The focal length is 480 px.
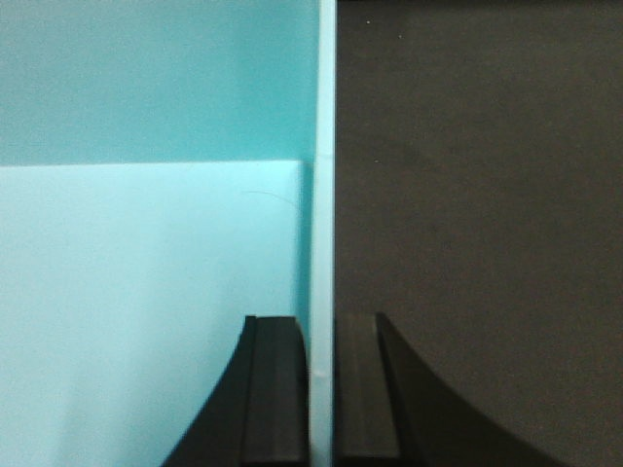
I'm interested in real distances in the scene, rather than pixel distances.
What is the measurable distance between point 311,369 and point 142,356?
125 mm

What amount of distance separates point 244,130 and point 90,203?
3.16 inches

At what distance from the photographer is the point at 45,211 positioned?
226mm

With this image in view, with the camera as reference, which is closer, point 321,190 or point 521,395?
point 321,190

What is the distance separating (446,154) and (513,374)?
301 millimetres

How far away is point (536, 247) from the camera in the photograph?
1.800 ft

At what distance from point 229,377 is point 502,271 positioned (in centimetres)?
49.0

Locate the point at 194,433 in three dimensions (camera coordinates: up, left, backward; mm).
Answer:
(-34, 19, -77)

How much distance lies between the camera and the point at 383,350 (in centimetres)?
10.1

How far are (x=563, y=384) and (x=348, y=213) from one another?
0.283 m

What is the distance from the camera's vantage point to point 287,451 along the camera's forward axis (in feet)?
0.258

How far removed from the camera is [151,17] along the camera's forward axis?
212 millimetres

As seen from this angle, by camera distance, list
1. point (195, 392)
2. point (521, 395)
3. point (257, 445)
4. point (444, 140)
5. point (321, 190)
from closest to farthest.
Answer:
point (257, 445) → point (321, 190) → point (195, 392) → point (521, 395) → point (444, 140)

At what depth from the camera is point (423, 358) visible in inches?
18.63

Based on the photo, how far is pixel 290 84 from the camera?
0.791 ft

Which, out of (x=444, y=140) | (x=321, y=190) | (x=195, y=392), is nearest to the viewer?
(x=321, y=190)

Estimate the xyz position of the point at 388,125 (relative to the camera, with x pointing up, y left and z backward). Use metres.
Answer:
(0.133, -0.109, -0.691)

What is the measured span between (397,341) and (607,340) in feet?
1.533

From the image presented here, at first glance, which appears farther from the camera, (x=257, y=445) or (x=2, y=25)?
(x=2, y=25)

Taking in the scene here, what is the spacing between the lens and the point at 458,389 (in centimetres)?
45.3

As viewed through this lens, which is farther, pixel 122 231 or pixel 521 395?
pixel 521 395

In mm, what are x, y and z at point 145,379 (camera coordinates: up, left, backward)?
(-66, 68, -198)

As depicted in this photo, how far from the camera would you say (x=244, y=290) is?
0.209 meters
